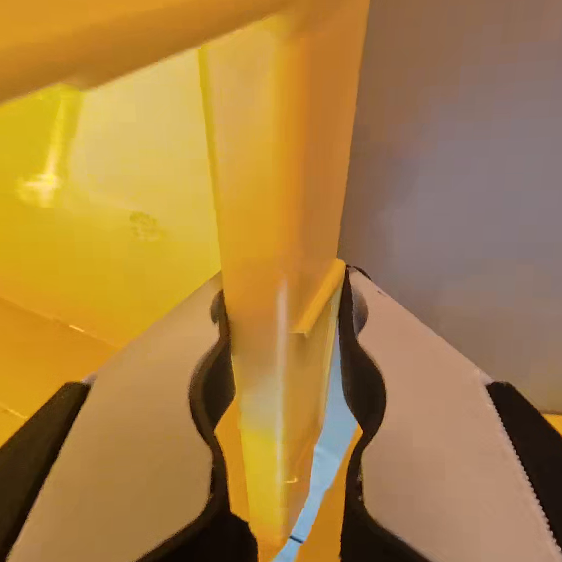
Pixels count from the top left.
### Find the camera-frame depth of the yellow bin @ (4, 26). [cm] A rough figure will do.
6

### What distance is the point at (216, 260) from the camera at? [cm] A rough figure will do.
18

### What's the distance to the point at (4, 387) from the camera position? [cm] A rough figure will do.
24

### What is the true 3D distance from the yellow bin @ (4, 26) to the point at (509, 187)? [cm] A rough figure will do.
14

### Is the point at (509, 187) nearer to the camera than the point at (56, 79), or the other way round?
point at (56, 79)

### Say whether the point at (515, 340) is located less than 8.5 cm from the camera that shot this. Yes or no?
No

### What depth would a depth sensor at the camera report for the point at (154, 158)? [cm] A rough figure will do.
17

